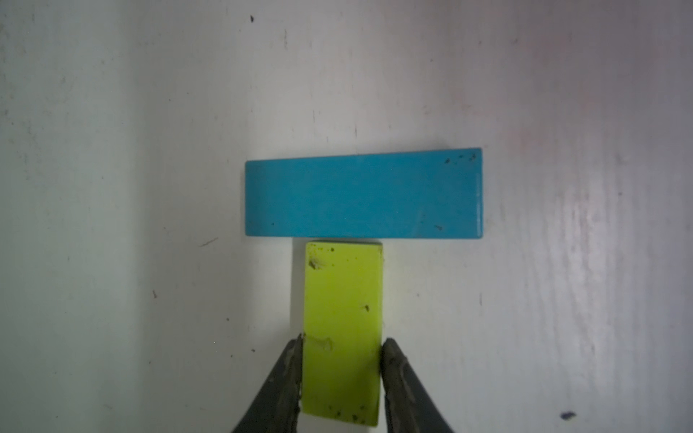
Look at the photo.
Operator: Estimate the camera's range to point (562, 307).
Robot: ~89 mm
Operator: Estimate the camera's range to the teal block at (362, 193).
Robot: ~90 mm
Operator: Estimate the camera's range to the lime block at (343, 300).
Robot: ~86 mm
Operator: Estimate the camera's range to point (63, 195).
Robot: ~140 mm
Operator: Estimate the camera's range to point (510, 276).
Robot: ~92 mm
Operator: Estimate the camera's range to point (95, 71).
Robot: ~135 mm
